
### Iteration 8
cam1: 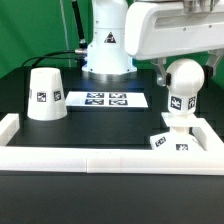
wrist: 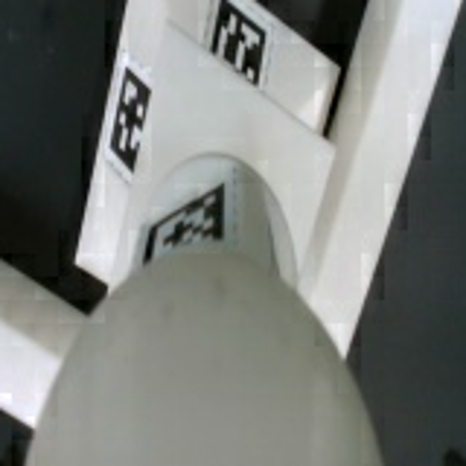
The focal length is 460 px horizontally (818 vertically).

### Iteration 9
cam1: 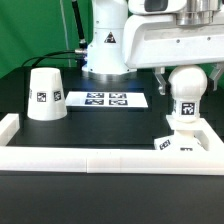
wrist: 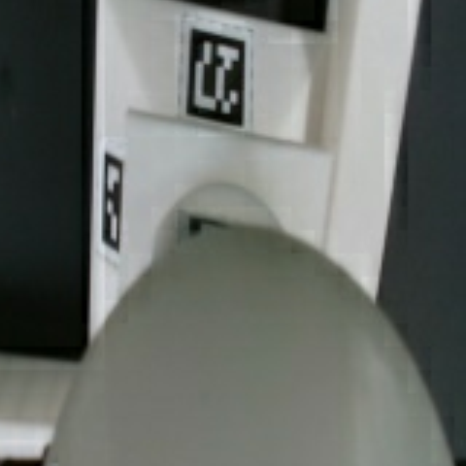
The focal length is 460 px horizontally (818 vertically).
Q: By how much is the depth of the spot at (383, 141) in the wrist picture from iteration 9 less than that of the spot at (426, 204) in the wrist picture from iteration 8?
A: 5.5cm.
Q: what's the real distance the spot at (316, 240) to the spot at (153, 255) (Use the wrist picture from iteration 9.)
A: Approximately 4.6cm.
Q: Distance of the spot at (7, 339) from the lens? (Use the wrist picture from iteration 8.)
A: Approximately 17.1cm.
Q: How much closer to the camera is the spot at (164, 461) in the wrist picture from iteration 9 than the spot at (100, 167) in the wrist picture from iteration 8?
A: 12.7cm.
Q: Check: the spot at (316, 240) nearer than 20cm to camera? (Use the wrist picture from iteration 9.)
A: Yep.
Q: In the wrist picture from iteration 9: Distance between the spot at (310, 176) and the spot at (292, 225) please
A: Approximately 0.9cm.
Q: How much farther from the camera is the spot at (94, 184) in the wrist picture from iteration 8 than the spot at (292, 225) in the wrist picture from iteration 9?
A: 6.0cm.
